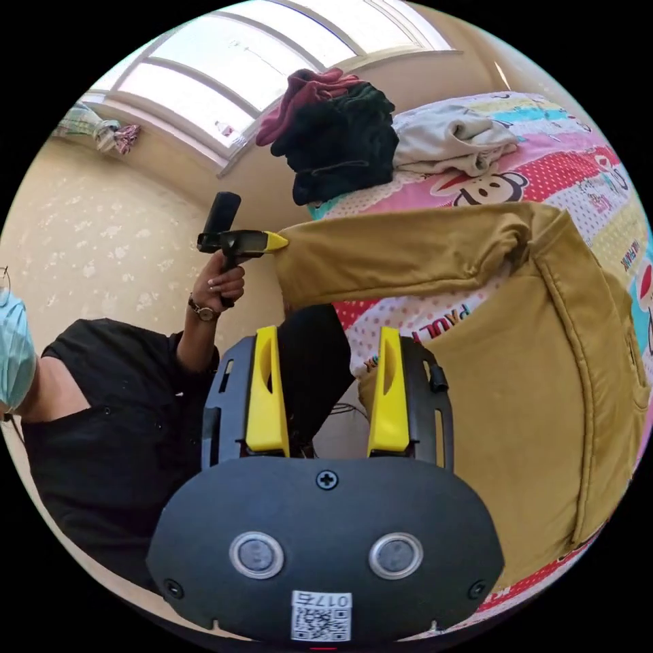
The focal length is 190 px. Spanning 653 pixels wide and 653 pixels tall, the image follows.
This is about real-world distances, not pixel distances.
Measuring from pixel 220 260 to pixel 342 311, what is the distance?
0.234 m

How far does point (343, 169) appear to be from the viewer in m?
0.370

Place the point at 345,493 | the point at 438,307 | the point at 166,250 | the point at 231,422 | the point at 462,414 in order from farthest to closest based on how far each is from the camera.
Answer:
the point at 166,250
the point at 438,307
the point at 462,414
the point at 231,422
the point at 345,493

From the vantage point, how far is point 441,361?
0.683ft

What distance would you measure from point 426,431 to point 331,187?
22.92 inches

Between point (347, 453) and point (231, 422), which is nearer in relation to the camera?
point (231, 422)

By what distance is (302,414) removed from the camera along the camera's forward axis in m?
0.385

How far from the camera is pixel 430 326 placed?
0.789ft

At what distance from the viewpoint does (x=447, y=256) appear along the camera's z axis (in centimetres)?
23.0

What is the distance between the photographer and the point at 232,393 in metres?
0.074

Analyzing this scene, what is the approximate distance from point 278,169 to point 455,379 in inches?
55.66

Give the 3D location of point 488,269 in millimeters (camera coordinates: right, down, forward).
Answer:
(218, -88, 195)

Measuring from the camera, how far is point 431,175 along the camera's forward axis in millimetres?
310

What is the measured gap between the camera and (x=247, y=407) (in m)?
0.069

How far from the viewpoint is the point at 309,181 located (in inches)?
16.83

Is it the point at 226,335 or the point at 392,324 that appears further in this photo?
the point at 226,335

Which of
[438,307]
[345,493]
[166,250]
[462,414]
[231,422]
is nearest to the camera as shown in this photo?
[345,493]

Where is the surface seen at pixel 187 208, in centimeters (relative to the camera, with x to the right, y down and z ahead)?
(-95.7, -85.3, 91.7)

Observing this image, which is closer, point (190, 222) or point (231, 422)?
point (231, 422)

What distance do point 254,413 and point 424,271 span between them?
0.271 meters

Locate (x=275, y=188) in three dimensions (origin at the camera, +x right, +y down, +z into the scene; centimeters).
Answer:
(-36.1, -99.2, 105.5)

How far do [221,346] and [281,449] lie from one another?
998 mm

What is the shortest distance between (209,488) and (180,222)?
4.691ft
